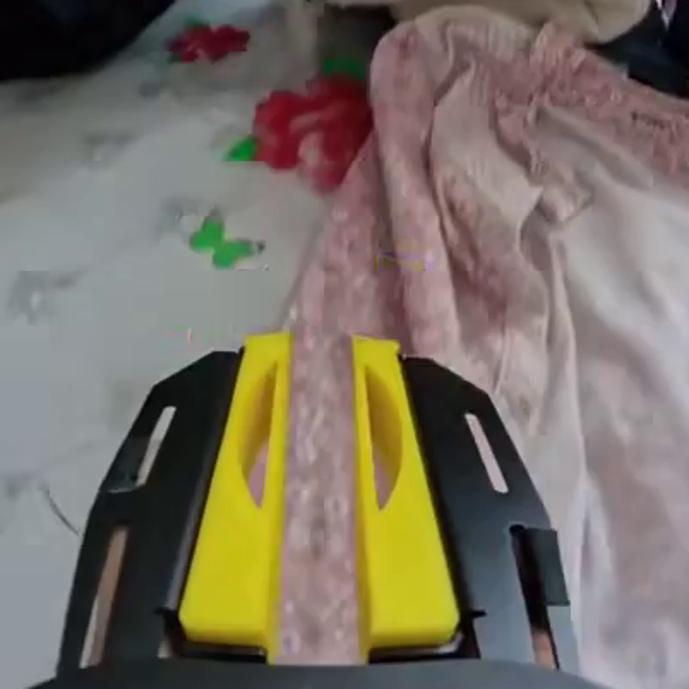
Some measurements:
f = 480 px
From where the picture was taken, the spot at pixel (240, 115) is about 334 millimeters away.
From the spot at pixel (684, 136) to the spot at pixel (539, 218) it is 220 millimeters.
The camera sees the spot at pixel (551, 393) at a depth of 256 millimeters.
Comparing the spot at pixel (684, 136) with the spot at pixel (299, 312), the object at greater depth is the spot at pixel (684, 136).
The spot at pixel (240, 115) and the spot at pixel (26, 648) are 370 millimeters apart.
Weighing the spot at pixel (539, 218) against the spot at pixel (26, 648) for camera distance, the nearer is the spot at pixel (26, 648).
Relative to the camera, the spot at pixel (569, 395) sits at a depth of 256 millimeters.
